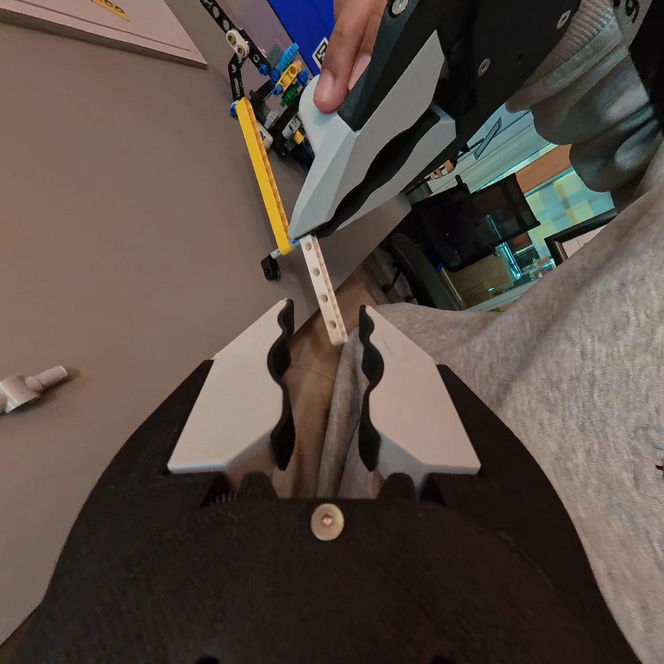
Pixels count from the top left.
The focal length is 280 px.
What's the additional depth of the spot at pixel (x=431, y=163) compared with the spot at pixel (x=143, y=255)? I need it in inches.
1.4
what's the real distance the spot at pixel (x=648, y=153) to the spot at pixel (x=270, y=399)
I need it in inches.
14.3
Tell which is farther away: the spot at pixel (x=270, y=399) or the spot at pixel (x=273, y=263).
spot at pixel (x=273, y=263)
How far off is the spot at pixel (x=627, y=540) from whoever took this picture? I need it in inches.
4.4
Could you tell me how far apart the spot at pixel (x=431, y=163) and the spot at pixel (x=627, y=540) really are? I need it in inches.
7.8
